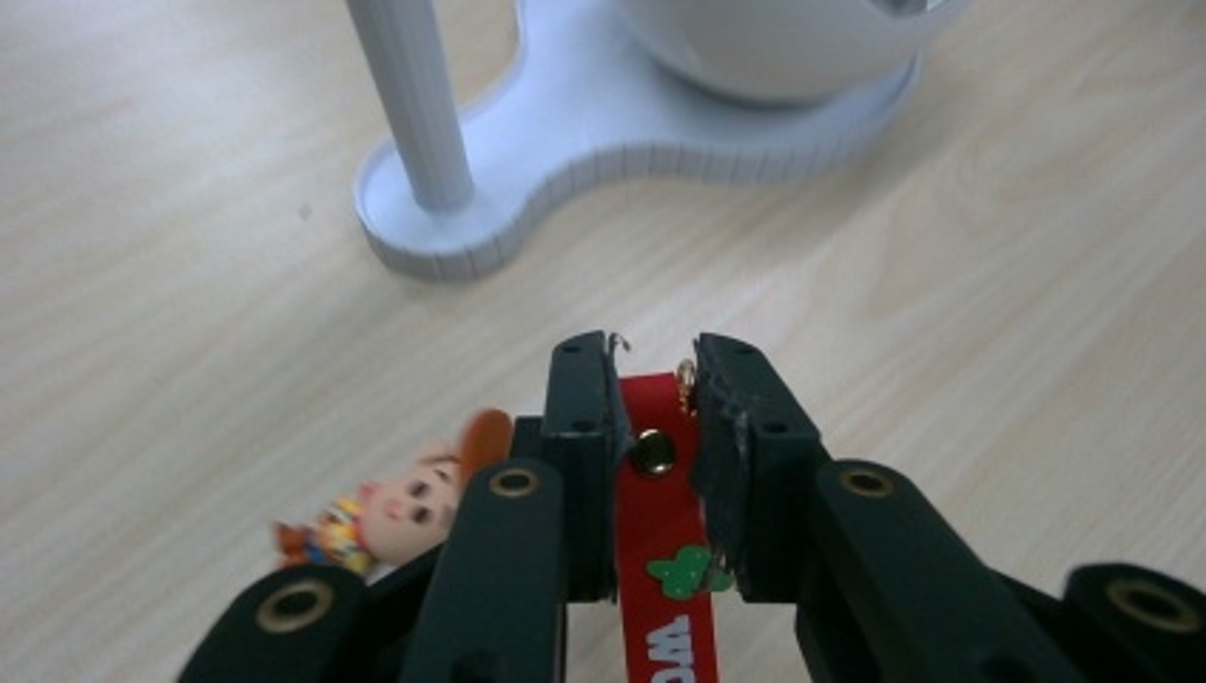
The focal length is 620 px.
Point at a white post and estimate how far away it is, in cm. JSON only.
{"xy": [388, 49], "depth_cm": 15.0}
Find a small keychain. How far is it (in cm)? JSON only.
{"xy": [382, 525], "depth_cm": 15.5}
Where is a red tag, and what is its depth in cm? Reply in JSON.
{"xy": [658, 522], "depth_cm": 9.1}
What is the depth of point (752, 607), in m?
0.16
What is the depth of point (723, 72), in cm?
19.8
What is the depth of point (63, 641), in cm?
15.4
